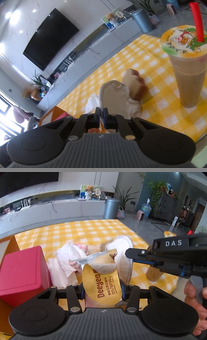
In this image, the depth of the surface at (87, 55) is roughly 160 centimeters.
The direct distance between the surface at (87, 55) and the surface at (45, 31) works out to 94 centimeters.
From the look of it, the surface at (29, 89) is 212 centimeters from the camera.
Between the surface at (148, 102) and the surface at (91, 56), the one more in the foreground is the surface at (148, 102).
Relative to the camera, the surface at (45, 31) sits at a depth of 132 centimeters.
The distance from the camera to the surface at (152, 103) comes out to 25 centimeters.
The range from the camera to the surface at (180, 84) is 13 centimeters.
